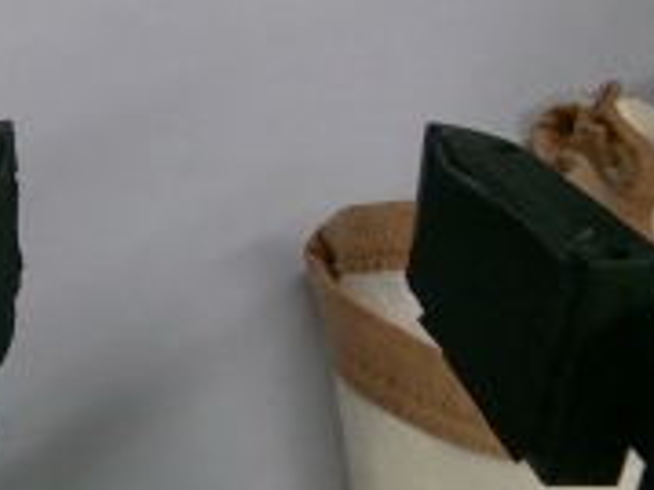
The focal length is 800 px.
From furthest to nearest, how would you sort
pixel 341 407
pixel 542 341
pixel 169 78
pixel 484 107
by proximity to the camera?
pixel 484 107
pixel 169 78
pixel 341 407
pixel 542 341

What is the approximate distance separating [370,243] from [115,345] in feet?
0.179

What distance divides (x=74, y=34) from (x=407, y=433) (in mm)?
106

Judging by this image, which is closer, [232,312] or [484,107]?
[232,312]

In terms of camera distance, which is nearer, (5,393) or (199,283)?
(5,393)

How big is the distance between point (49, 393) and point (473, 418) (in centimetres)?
6.8

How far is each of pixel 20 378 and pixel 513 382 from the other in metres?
0.081

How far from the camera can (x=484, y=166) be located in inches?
3.76

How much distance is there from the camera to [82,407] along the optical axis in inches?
5.14

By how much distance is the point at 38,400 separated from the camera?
12.8 cm

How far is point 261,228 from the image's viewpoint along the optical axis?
16.2 centimetres

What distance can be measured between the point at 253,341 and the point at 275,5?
9.0cm

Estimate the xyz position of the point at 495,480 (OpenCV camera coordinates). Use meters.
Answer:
(0.025, 0.036, 0.134)

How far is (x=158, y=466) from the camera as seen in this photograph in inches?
5.19

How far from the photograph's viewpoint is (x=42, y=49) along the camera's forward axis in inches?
6.33

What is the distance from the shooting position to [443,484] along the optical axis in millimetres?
133

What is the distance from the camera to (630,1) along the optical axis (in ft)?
0.842

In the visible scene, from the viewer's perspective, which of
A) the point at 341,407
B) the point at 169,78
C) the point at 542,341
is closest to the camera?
the point at 542,341

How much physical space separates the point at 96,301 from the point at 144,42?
0.065m

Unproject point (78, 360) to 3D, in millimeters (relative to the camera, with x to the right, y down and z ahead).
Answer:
(-43, 20, 134)

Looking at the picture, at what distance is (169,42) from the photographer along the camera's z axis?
0.176 meters

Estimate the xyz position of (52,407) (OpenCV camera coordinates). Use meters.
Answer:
(-0.045, 0.027, 0.128)

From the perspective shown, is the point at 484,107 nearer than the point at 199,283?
No
